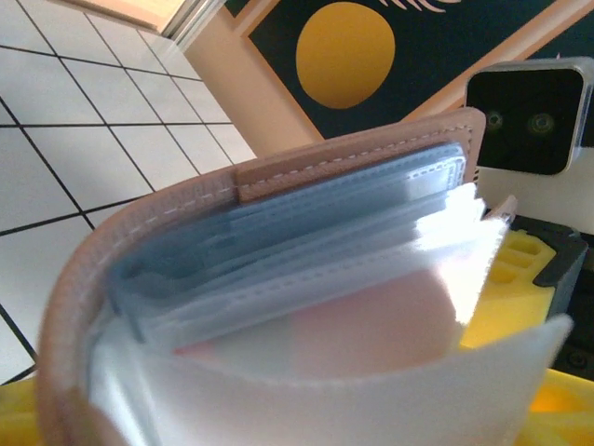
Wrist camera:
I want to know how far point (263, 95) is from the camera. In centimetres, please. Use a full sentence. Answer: In camera coordinates, point (263, 95) has a depth of 72.1 centimetres.
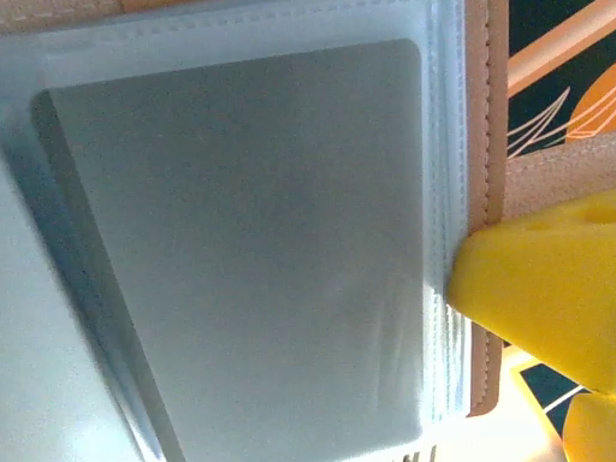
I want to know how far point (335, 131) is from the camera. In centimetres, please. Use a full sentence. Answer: In camera coordinates, point (335, 131) has a depth of 7.8 centimetres.
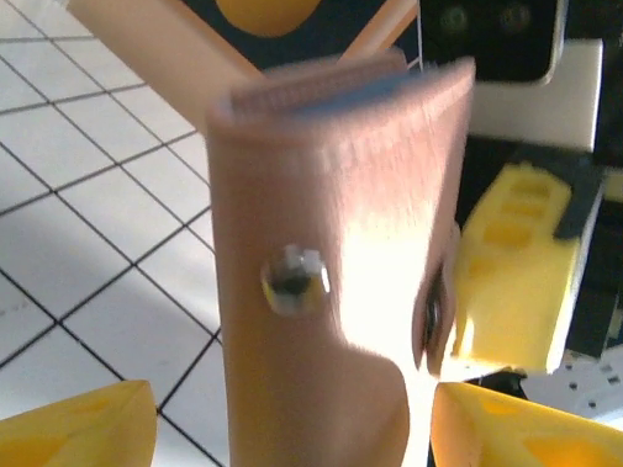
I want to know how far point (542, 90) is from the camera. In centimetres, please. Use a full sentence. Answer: In camera coordinates, point (542, 90) has a depth of 15.9 centimetres.
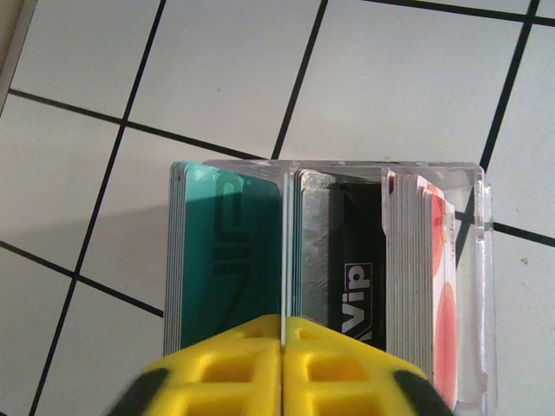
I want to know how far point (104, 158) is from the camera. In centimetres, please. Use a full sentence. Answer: In camera coordinates, point (104, 158) has a depth of 21.3 centimetres.
